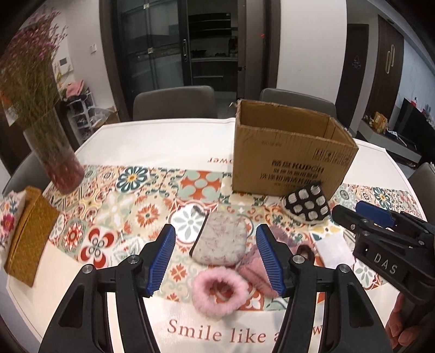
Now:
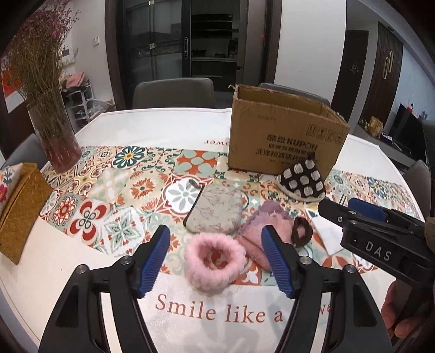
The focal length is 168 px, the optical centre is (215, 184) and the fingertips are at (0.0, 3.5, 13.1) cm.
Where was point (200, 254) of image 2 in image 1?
[206, 287]
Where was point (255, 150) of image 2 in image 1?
[260, 175]
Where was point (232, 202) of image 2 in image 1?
[237, 232]
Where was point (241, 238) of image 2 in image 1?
[245, 269]
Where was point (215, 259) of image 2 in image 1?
[221, 287]
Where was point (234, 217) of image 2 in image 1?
[239, 249]
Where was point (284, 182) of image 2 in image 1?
[289, 206]
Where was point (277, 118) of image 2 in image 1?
[282, 143]
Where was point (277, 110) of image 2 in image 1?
[282, 135]
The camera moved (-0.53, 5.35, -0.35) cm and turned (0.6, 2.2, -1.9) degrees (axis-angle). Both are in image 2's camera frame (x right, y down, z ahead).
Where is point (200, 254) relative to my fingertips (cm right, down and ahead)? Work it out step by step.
In image 1: (206, 287)
Lens distortion: too large to triangulate
Estimated depth ≈ 18.8 cm
Right of the camera ≈ -1.8 cm
Down from the camera ≈ 8.3 cm
From the fingertips = (right, down, depth) − fingertips = (-1.8, 8.3, 18.8) − (0.0, 3.5, 13.1) = (-1.8, 4.8, 5.7) cm
If I closed now, would that point be between the fingertips? no
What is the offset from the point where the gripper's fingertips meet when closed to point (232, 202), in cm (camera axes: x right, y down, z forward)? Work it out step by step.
In image 1: (237, 232)
Lens distortion: too large to triangulate
Estimated depth ≈ 26.3 cm
Right of the camera = (x − centre x) × depth / focal length = (232 − 215) × 26.3 / 168 = 2.7 cm
Down from the camera = (y − centre y) × depth / focal length = (202 − 184) × 26.3 / 168 = 2.8 cm
From the fingertips = (right, down, depth) − fingertips = (2.7, 2.8, 26.3) − (0.0, 3.5, 13.1) = (2.7, -0.7, 13.2) cm
If I closed now, would that point be between the fingertips? no
